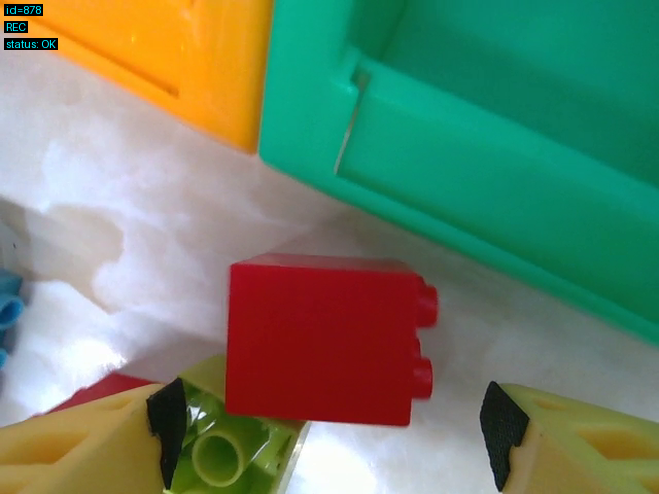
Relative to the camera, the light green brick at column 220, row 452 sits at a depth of 99 millimeters.
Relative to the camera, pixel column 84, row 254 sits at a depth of 117 millimeters.
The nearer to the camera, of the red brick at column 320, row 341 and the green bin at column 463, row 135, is the green bin.
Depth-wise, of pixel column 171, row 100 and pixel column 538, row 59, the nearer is pixel column 171, row 100.
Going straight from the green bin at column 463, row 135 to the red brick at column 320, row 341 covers 48 millimeters.
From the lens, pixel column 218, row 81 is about 69 millimeters away.
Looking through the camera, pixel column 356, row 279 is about 82 millimeters away.
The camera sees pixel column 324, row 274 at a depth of 82 millimeters.
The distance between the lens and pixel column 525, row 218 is 69 millimeters.
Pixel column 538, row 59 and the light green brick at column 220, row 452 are 127 millimeters apart.
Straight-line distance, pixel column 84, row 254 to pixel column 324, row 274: 78 millimeters.
